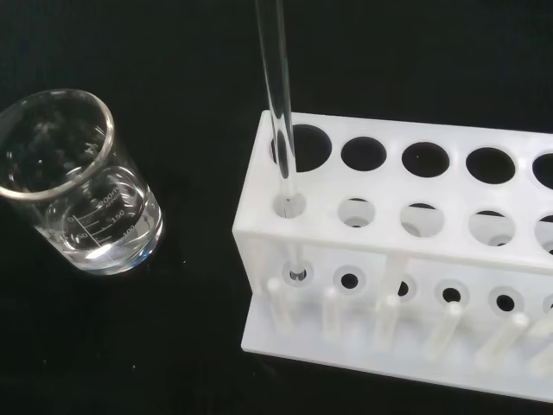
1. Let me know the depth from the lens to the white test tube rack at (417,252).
Maybe 22.0 centimetres.
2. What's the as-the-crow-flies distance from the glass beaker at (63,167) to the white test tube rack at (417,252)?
The distance is about 20.8 centimetres.
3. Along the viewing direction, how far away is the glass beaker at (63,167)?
Depth: 30.9 centimetres.
